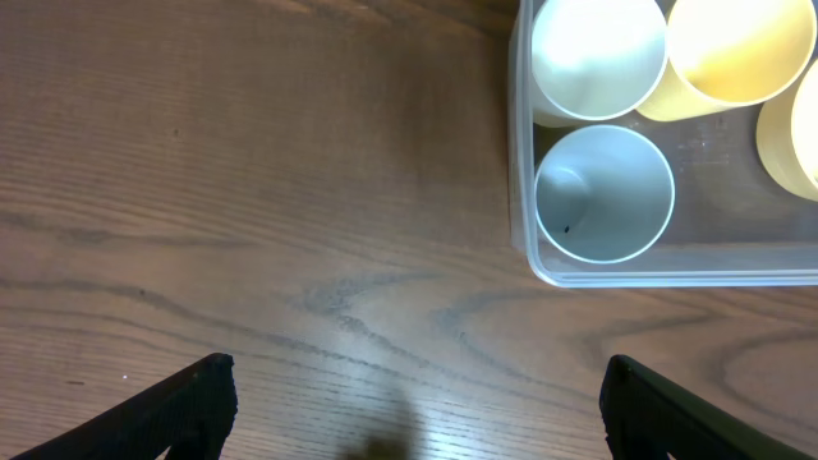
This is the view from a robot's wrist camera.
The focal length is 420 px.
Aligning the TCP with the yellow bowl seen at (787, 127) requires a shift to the right.
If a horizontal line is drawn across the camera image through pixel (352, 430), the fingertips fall above it.
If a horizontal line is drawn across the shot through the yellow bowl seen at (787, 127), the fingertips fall below it.
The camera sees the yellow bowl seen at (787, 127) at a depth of 27cm.
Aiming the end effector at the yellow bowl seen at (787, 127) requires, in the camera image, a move up.
